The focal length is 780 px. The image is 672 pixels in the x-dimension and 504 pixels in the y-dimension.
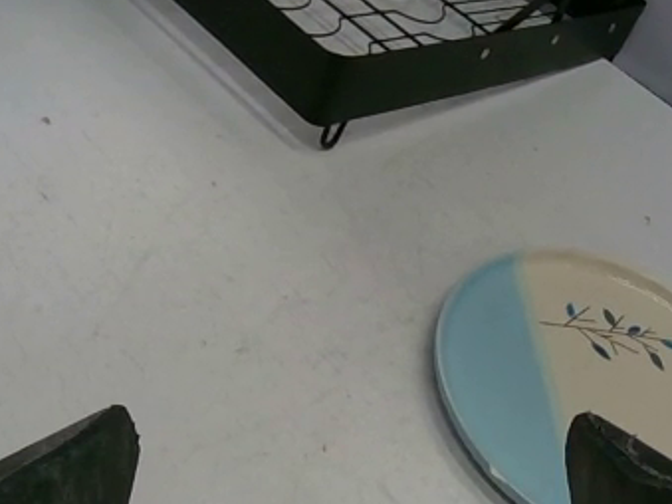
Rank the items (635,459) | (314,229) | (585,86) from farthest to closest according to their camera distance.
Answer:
(585,86)
(314,229)
(635,459)

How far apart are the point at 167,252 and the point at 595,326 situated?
0.250 meters

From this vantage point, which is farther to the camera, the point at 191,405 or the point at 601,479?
the point at 191,405

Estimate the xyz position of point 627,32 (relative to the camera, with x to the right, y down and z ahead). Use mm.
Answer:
(276, -206, 745)

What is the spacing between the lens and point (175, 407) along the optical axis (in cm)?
35.7

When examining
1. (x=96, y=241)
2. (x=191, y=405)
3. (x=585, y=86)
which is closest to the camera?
(x=191, y=405)

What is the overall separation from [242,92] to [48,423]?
0.289 metres

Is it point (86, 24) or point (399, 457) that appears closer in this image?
point (399, 457)

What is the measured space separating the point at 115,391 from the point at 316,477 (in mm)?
100

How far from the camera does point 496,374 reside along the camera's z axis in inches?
16.02

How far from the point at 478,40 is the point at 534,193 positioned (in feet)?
0.378

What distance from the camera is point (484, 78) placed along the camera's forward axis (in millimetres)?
607

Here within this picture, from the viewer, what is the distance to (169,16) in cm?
60.1

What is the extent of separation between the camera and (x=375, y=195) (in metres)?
0.505

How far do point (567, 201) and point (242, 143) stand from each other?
23.0 cm

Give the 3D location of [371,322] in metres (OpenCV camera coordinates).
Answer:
(0.020, 0.039, 0.423)

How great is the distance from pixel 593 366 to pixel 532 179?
0.580ft

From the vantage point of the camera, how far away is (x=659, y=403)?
1.372ft

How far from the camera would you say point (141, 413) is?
13.83 inches

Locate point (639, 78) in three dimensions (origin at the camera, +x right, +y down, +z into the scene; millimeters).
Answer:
(294, -167, 756)

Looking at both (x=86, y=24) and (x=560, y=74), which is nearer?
(x=86, y=24)

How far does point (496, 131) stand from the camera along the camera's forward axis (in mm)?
595

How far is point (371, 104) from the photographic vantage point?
1.717 feet
